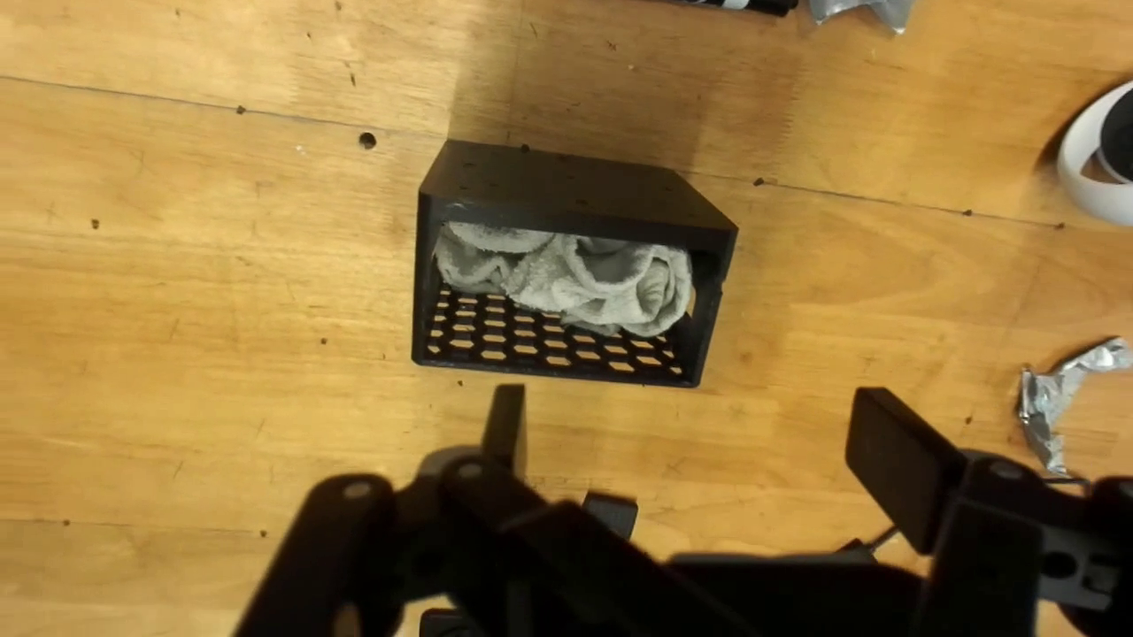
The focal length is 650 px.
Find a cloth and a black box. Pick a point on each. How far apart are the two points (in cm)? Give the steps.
Cloth: pixel (544, 275), depth ≈ 31.4 cm
Black box: pixel (567, 195), depth ≈ 29.3 cm
Gap in the image plane ≈ 3.7 cm
Depth gap = 31.4 - 29.3 = 2.1 cm
Straight-line distance = √(gap in the image plane² + depth gap²) = √(3.7² + 2.1²) = 4.3 cm
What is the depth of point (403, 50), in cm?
35.8
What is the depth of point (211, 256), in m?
0.397
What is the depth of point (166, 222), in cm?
38.6
